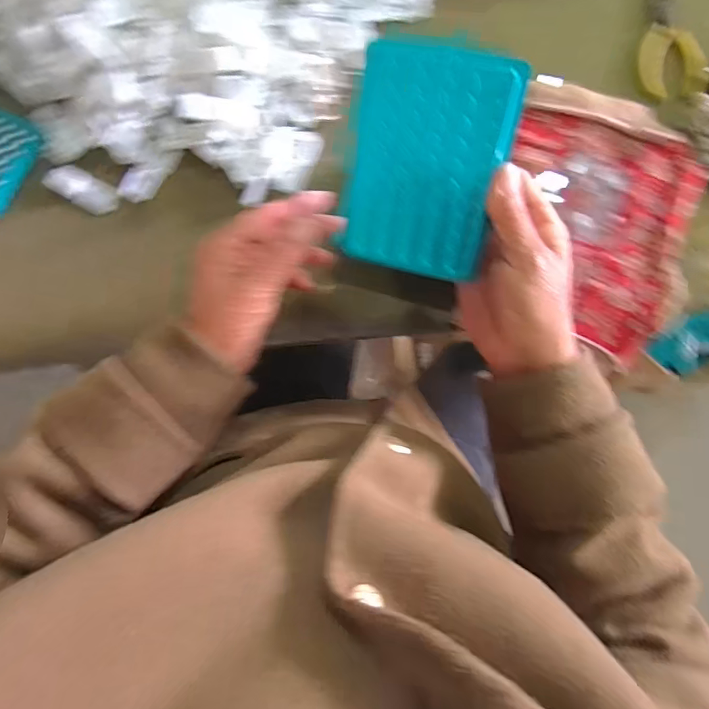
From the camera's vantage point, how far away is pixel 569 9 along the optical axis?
1.439ft

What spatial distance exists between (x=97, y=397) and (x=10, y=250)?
23.8 cm

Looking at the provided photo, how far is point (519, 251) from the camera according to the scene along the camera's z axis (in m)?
0.263

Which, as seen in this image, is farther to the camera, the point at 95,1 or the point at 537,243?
the point at 95,1

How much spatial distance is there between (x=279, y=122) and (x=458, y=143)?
215mm

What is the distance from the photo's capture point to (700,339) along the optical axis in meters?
0.846

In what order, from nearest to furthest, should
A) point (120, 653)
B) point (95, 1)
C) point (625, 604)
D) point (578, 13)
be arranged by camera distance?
1. point (120, 653)
2. point (625, 604)
3. point (95, 1)
4. point (578, 13)

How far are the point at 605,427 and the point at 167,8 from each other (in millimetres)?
470

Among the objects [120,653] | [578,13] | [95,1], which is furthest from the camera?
[578,13]

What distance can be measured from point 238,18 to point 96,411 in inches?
13.34

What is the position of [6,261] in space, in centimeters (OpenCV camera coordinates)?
(-31.3, -8.5, 43.8)

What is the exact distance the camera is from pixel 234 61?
1.291ft

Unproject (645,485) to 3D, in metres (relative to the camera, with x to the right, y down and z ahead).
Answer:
(0.175, 0.078, 0.281)

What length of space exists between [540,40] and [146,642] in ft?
1.899

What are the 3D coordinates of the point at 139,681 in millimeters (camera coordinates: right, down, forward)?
(-76, 115, 179)

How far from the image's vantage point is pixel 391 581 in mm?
222

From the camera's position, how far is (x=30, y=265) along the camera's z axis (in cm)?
43.8

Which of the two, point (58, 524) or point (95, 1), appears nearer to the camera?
point (58, 524)

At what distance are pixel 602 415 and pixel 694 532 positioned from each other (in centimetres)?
140.0

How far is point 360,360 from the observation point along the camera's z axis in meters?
1.140

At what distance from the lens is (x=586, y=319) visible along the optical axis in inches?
15.36

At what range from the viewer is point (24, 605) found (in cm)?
17.8
